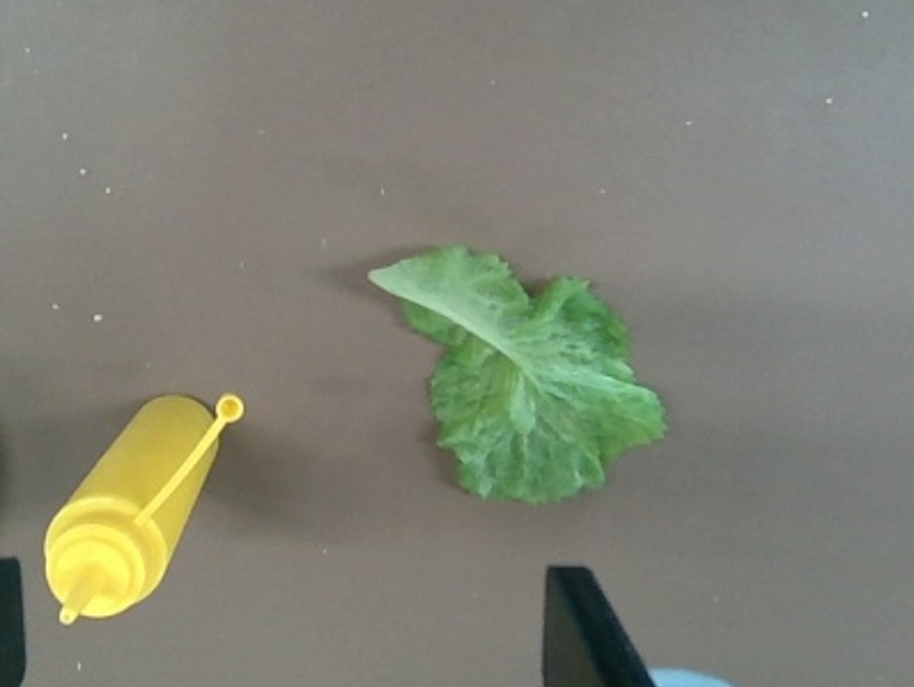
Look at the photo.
In top-left-origin pixel coordinates, is the y of the leaf minus the y of the yellow bottle at pixel column 111, row 538 negative or positive?
negative

Which is nearer the left edge of the frame, the yellow bottle at pixel column 111, row 538 or the leaf?
the yellow bottle

Viewed in portrait after an anticlockwise quarter-turn, does the yellow bottle at pixel column 111, row 538 lie toward the bottom or top?
bottom

If I rotate the picture 90 degrees clockwise, is the gripper below or above the leaf?
above

